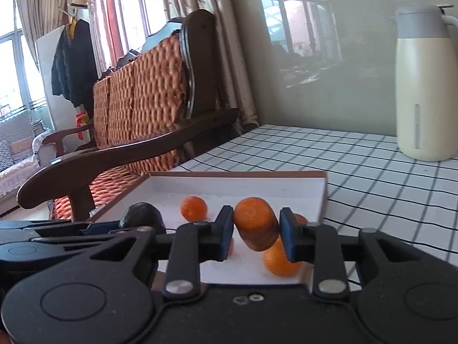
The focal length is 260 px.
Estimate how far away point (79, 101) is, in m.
1.908
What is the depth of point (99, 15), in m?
1.571
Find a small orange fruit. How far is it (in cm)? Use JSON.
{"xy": [192, 206], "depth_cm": 35.7}
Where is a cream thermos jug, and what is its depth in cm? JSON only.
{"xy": [428, 73], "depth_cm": 34.5}
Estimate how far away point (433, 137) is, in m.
0.372
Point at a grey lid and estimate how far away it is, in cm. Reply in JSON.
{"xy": [416, 21], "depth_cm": 32.8}
